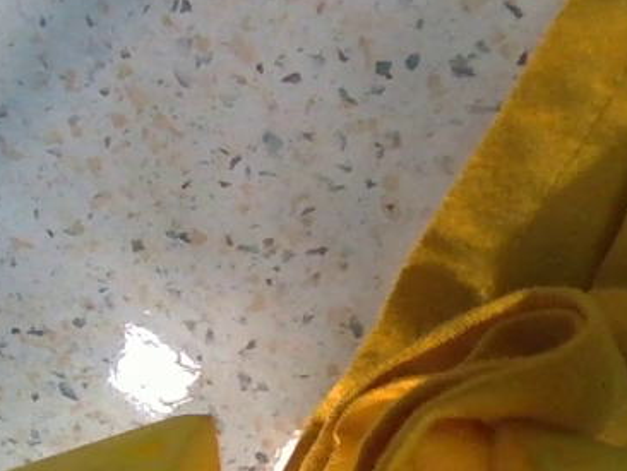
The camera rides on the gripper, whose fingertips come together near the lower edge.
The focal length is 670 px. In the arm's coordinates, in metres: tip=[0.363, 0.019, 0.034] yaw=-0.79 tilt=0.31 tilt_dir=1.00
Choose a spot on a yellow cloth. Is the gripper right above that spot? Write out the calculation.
Yellow cloth: at (516, 348)
Going straight down, the gripper lands at: (353, 454)
Offset right in the picture ≈ 0.022 m
Offset up in the picture ≈ 0.016 m
Picture right, in the arm's axes = (cos(yaw), sin(yaw)) = (cos(-0.79), sin(-0.79)) = (0.704, -0.710)
Picture up, in the arm's axes = (-sin(yaw), cos(yaw)) = (0.710, 0.704)
Move = offset right * picture right + offset up * picture up = 0.022 * (0.704, -0.710) + 0.016 * (0.710, 0.704) = (0.027, -0.004) m
Goal = tip + move = (0.363, 0.019) + (0.027, -0.004) = (0.390, 0.015) m
Length of the move = sqrt(0.027^2 + (-0.004)^2) = 0.027 m
Lined up (within 0.02 m)? 0.027 >= 0.02, so no
